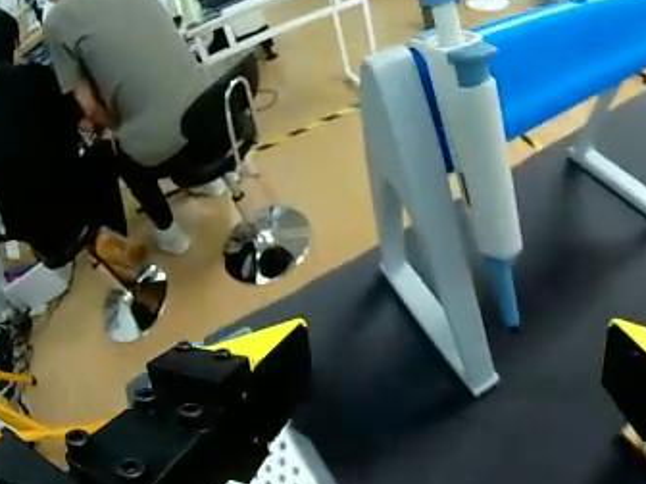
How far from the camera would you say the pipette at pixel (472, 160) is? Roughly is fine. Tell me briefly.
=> Approximately 18 centimetres.
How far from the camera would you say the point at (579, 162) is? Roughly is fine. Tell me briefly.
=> Approximately 43 centimetres.
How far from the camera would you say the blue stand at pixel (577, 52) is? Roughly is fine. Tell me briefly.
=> Approximately 20 centimetres.
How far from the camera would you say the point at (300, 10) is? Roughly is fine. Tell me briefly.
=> Approximately 319 centimetres.
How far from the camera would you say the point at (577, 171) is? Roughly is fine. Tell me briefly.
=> Approximately 43 centimetres.
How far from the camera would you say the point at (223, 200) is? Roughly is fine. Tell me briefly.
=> Approximately 183 centimetres.
